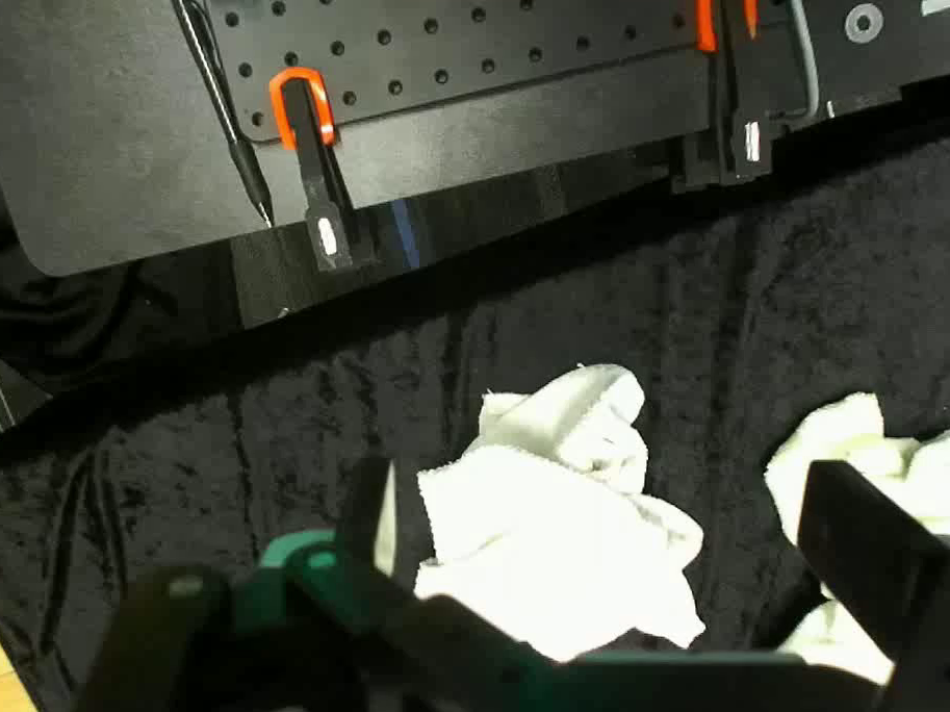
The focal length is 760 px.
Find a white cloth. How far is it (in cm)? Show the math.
Pixel: (565, 550)
Edges: (432, 531), (665, 502)
Size in pixels = sqrt((665 - 432)**2 + (531 - 502)**2) = 235 px
Actual size ~ 15.1 cm
Distance from the camera = focal length * actual size / size in pixels = 760 * 15.1 / 235 = 48.8 cm
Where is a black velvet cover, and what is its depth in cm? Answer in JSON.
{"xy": [778, 295], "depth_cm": 46.8}
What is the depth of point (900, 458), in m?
0.465
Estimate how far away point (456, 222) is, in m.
1.519
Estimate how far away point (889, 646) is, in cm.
12.8
